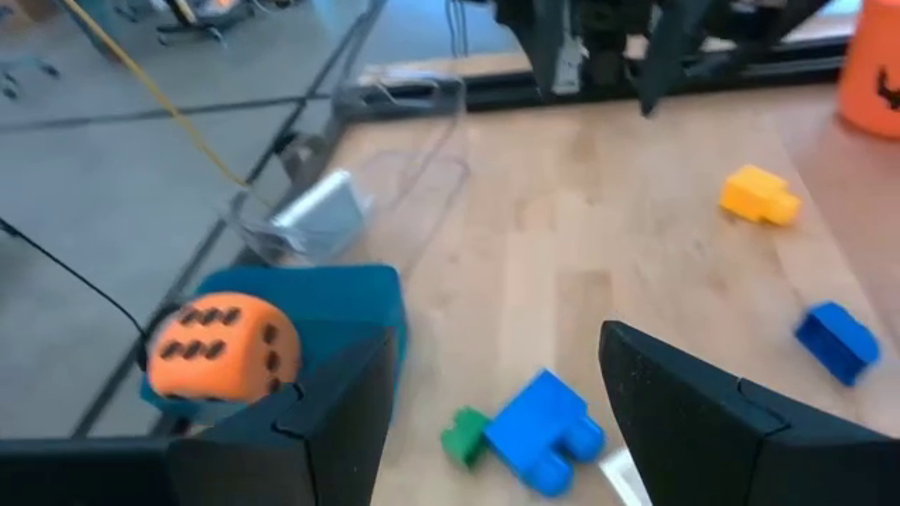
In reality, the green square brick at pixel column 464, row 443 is 2.6cm wide.
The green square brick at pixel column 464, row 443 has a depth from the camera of 29.8cm.
